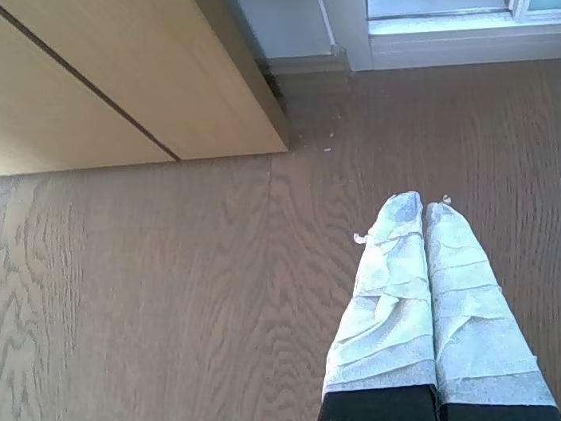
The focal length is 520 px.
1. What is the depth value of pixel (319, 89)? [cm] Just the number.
77.8
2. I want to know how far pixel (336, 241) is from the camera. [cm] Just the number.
71.4
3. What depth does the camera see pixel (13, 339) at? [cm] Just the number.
79.2
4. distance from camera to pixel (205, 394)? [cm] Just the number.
69.8
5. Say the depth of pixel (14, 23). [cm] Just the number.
49.8
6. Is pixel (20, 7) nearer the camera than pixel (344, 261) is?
yes
